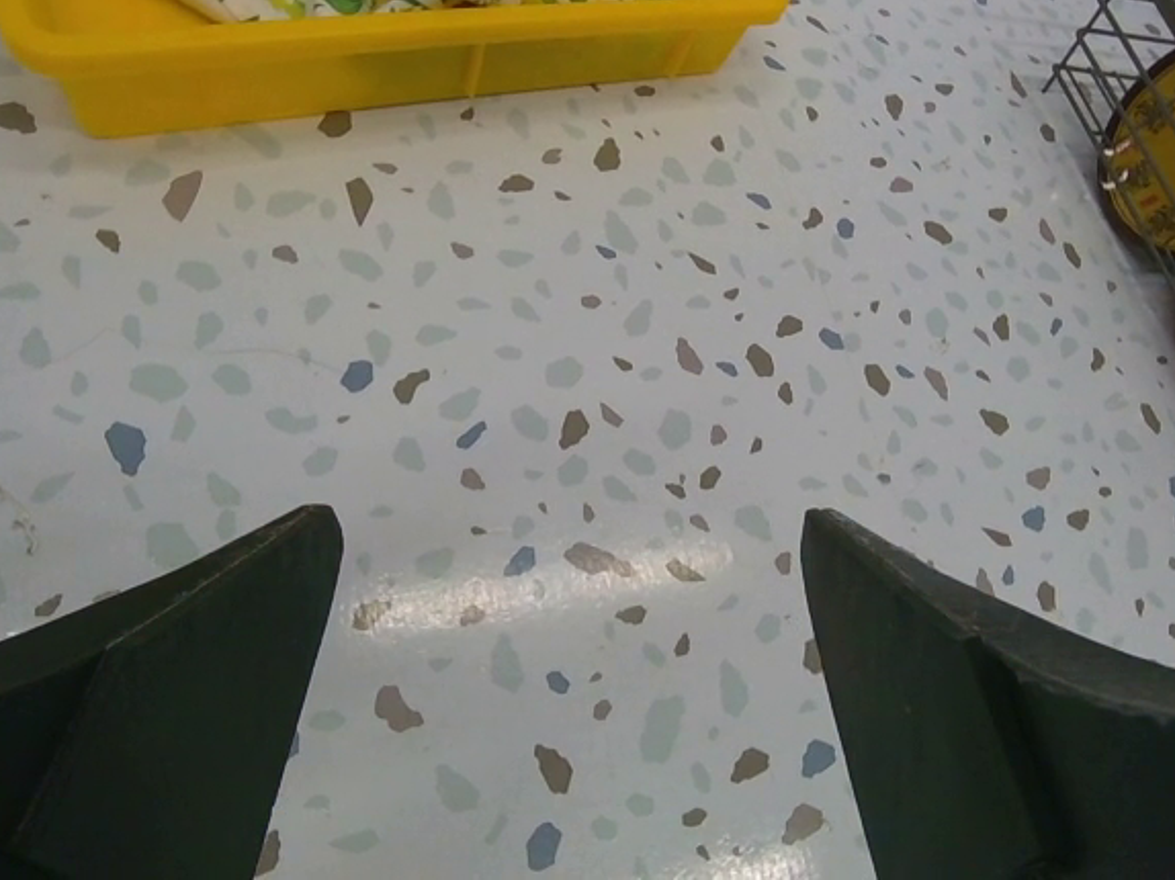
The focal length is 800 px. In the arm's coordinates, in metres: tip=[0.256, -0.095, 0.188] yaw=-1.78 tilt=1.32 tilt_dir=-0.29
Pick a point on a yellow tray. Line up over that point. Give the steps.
Yellow tray: pixel (142, 66)
Where the gripper would land: (443, 661)
Offset right in the image ≈ -0.140 m
Offset up in the image ≈ 0.202 m
Image right, in the arm's axes = (cos(yaw), sin(yaw)) = (cos(-1.78), sin(-1.78)) = (-0.208, -0.978)
Image up, in the arm's axes = (-sin(yaw), cos(yaw)) = (0.978, -0.208)
Move = offset right * image right + offset up * image up = -0.140 * (-0.208, -0.978) + 0.202 * (0.978, -0.208) = (0.227, 0.095) m
Goal = tip + move = (0.256, -0.095) + (0.227, 0.095) = (0.483, 0.000) m
Length of the move = sqrt(0.227^2 + 0.095^2) = 0.246 m
Lined up before moving (within 0.02 m)? 0.246 >= 0.02, so no
